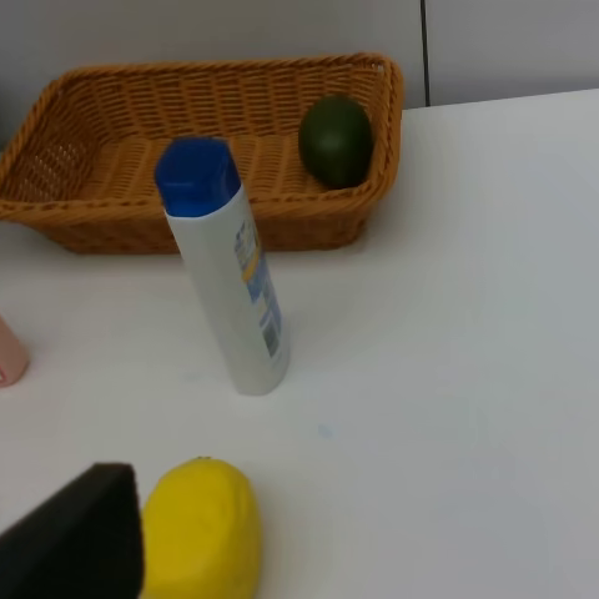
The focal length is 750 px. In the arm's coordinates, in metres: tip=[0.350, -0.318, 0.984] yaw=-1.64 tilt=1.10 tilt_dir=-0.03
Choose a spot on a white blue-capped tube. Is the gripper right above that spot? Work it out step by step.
White blue-capped tube: pixel (235, 281)
Going straight down, the gripper lands: below the image
Gap right in the image: about -0.093 m
Gap up in the image: about 0.215 m
Image right, in the arm's axes = (cos(yaw), sin(yaw)) = (cos(-1.64), sin(-1.64)) = (-0.069, -0.998)
Image up, in the arm's axes = (-sin(yaw), cos(yaw)) = (0.998, -0.069)
Move = gap right * image right + gap up * image up = -0.093 * (-0.069, -0.998) + 0.215 * (0.998, -0.069) = (0.221, 0.078) m
Goal = tip + move = (0.350, -0.318) + (0.221, 0.078) = (0.571, -0.240) m
Length of the move = sqrt(0.221^2 + 0.078^2) = 0.234 m
Lined up (within 0.02 m)? 0.234 >= 0.02, so no
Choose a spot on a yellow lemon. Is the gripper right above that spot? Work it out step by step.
Yellow lemon: pixel (201, 530)
Going straight down, the gripper lands: below the image
Gap right in the image: about -0.105 m
Gap up in the image: about 0.097 m
Image right, in the arm's axes = (cos(yaw), sin(yaw)) = (cos(-1.64), sin(-1.64)) = (-0.069, -0.998)
Image up, in the arm's axes = (-sin(yaw), cos(yaw)) = (0.998, -0.069)
Move = gap right * image right + gap up * image up = -0.105 * (-0.069, -0.998) + 0.097 * (0.998, -0.069) = (0.104, 0.098) m
Goal = tip + move = (0.350, -0.318) + (0.104, 0.098) = (0.454, -0.220) m
Length of the move = sqrt(0.104^2 + 0.098^2) = 0.143 m
Lined up (within 0.02 m)? 0.143 >= 0.02, so no
